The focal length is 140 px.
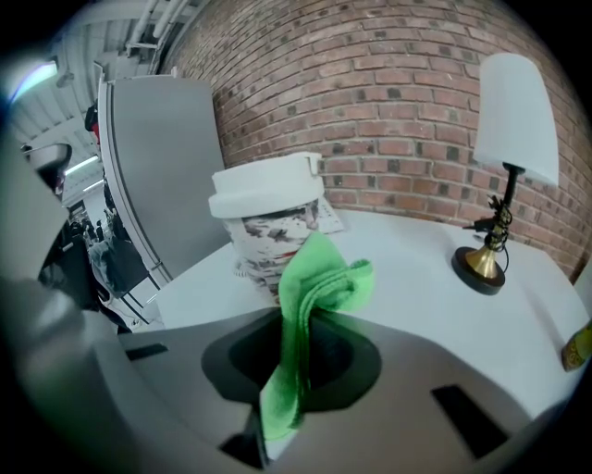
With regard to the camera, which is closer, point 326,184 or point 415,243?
point 415,243

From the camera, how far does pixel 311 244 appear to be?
0.352 feet

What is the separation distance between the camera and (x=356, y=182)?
468 millimetres

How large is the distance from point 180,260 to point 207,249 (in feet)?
0.507

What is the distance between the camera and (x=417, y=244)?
0.938 ft

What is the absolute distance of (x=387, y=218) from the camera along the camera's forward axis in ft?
1.415

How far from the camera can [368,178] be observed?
0.439 meters

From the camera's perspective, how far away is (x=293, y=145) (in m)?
0.511

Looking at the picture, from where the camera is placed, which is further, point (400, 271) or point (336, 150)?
point (336, 150)

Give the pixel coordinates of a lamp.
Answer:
(512, 119)

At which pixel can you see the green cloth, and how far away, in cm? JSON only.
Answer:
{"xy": [319, 282], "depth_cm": 9.4}

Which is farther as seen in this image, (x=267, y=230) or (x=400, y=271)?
(x=400, y=271)

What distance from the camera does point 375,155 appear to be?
15.43 inches

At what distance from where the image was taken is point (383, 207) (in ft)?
1.509

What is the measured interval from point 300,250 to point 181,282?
13.10 inches

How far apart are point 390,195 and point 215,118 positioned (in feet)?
3.326

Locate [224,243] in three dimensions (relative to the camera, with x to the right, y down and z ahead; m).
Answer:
(-0.438, 0.032, 0.771)

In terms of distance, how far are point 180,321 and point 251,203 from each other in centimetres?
26.3

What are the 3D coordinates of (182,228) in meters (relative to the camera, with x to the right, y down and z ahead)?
(-0.545, -0.044, 0.549)
